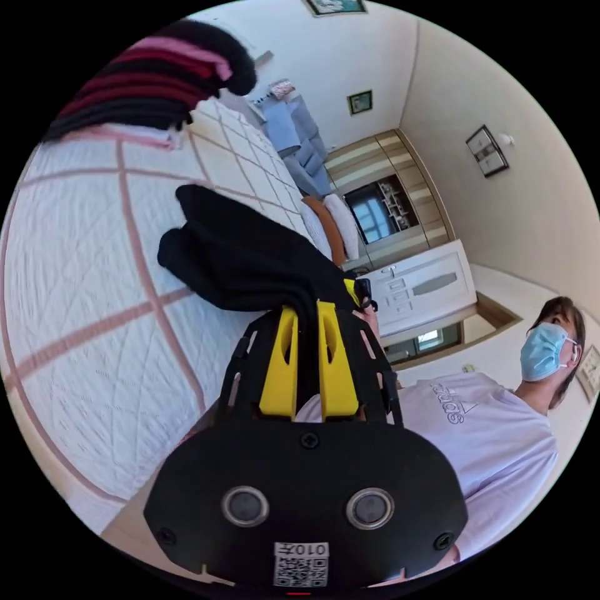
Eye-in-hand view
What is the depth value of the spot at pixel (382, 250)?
Maybe 3.546 m.
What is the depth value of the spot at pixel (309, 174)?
Maybe 2.804 m.
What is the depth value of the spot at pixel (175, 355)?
Maybe 0.159 m.
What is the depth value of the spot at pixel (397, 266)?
Maybe 2.076 m.
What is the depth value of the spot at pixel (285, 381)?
Maybe 0.071 m.
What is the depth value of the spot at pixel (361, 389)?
Maybe 0.067 m.
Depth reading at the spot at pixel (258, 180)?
It's about 0.484 m away.
